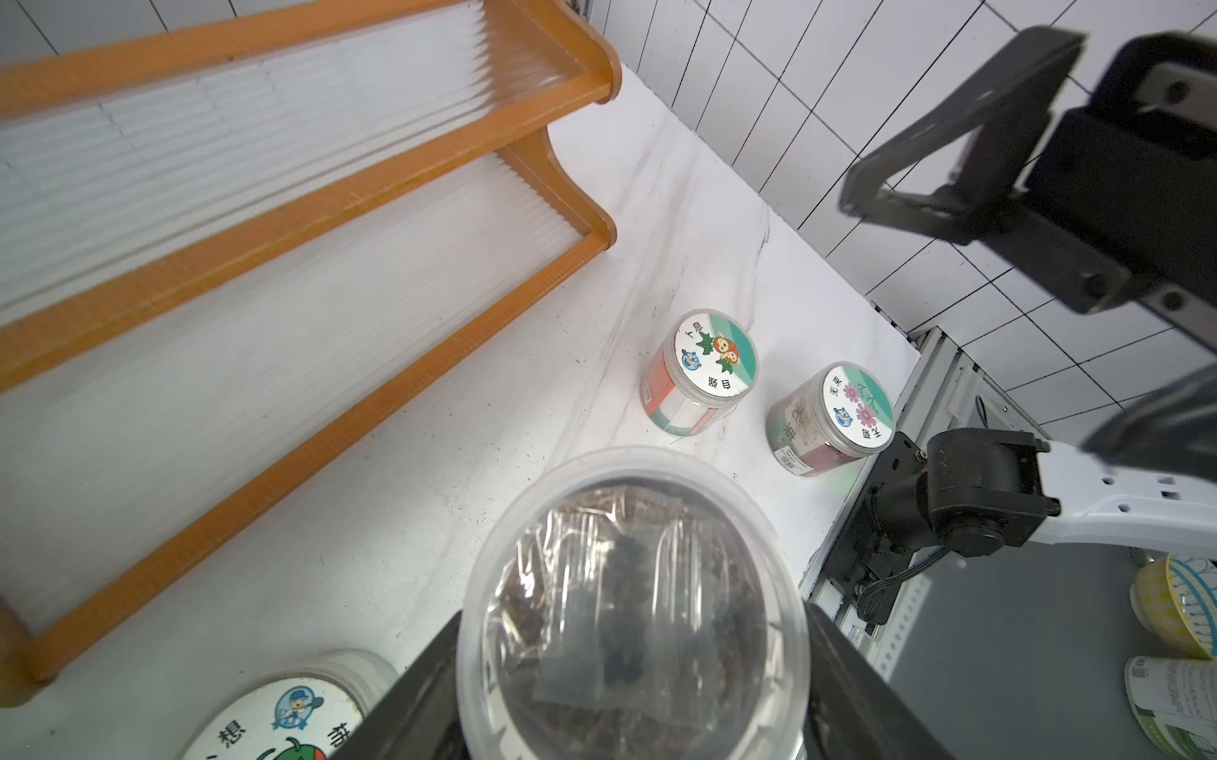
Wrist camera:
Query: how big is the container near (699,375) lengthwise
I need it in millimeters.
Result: 110 mm
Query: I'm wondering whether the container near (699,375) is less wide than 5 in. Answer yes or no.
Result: yes
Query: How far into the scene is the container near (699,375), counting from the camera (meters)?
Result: 0.34 m
